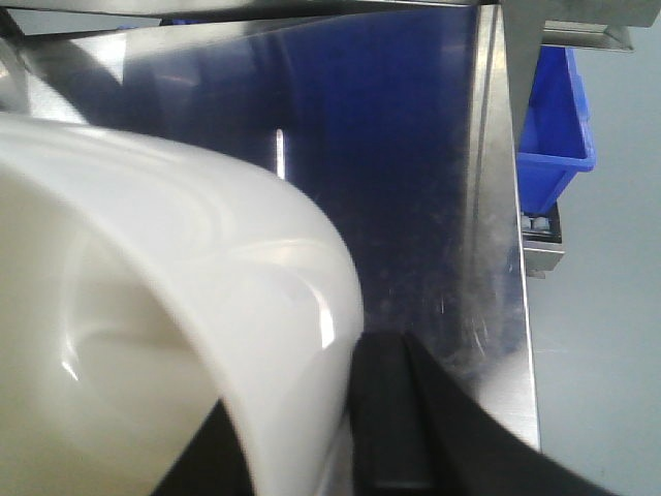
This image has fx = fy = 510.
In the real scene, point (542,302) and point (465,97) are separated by 35.6 inches, point to point.
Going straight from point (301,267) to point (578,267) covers 51.3 inches.
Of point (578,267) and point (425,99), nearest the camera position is point (425,99).
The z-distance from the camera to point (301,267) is 4.2 inches.
